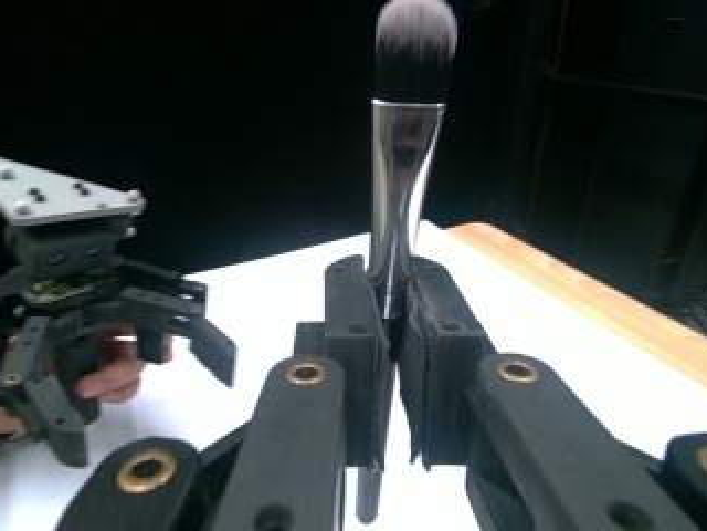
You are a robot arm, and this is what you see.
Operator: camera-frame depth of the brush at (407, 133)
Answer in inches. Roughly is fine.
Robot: It's 3 in away.
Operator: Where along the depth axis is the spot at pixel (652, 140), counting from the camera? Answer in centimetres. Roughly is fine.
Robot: It's about 132 cm away.
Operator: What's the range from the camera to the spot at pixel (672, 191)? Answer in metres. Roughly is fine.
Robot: I'd estimate 1.35 m.
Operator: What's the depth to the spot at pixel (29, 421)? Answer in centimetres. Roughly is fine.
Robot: I'd say 20 cm.
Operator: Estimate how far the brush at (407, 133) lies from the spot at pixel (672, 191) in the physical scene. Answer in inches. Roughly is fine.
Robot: Looks like 61 in.
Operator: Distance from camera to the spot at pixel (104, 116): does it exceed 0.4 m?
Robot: Yes
